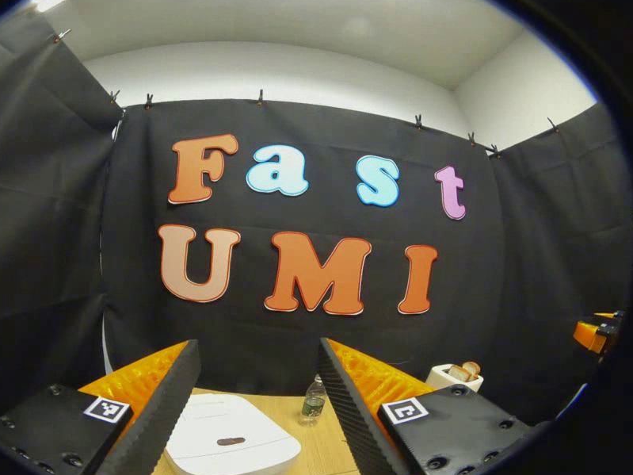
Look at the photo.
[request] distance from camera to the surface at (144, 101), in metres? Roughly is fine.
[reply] About 0.83 metres
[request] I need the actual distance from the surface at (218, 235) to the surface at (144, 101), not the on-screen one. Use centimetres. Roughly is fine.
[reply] About 87 centimetres
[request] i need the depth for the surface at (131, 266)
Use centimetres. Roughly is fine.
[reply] About 77 centimetres
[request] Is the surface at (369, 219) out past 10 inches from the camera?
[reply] Yes
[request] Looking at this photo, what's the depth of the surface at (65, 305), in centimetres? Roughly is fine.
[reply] About 50 centimetres
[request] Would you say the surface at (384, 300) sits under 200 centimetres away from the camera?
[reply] Yes
